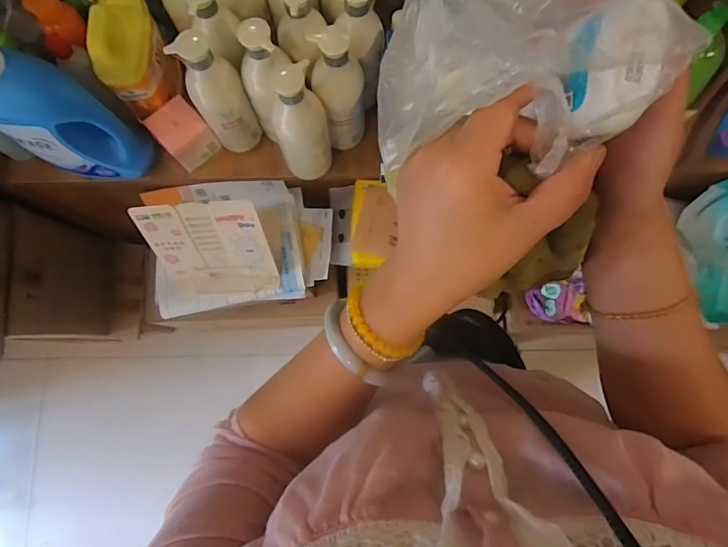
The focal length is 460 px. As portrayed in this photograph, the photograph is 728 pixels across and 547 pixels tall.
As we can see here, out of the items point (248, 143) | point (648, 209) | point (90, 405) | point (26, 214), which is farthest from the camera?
point (90, 405)

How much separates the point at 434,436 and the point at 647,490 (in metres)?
0.094

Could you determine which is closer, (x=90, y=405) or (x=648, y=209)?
(x=648, y=209)

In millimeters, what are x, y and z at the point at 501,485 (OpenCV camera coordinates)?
(61, 95, 206)

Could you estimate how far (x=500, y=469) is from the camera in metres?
0.214

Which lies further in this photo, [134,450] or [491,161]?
[134,450]

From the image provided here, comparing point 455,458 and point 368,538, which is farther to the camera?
point 455,458

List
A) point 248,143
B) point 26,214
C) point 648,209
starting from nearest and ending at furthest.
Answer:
point 648,209 < point 248,143 < point 26,214

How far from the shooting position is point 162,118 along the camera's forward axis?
2.407 feet

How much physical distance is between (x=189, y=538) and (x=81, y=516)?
57.70 inches

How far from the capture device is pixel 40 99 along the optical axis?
0.633 meters

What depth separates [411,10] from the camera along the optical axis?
0.762ft

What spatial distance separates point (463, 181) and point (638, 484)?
15.1cm

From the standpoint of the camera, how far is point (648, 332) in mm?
296

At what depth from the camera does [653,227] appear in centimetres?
26.2

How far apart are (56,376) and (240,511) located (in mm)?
1348

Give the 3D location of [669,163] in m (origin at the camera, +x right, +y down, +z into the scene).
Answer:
(0.156, -0.056, 0.236)

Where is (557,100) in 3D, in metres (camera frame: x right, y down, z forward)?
(0.082, -0.074, 0.196)

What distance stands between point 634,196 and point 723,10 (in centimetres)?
55.3

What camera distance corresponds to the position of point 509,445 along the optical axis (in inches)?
8.87

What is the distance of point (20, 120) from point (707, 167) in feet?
3.613

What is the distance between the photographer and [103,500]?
1.385 meters

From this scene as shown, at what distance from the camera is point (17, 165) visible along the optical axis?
2.641 ft
